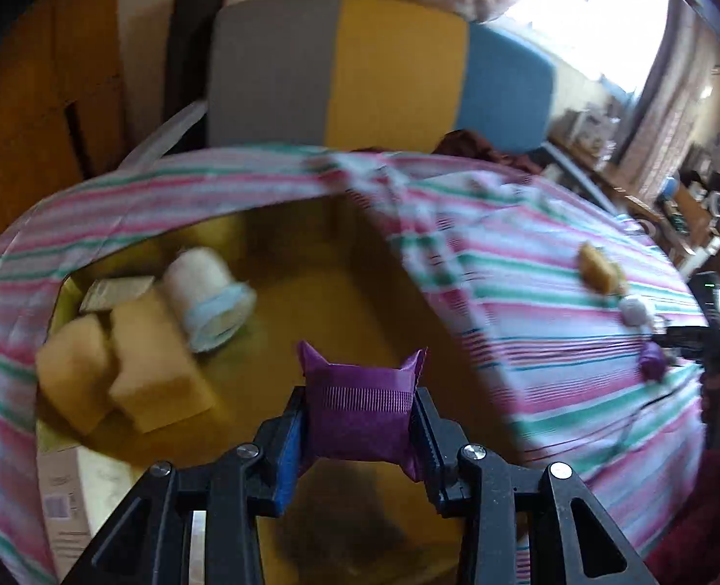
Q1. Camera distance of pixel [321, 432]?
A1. Maybe 95 millimetres.

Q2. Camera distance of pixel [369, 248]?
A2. Maybe 238 millimetres.

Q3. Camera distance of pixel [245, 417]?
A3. Maybe 169 millimetres.

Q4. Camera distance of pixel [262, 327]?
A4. Maybe 214 millimetres.

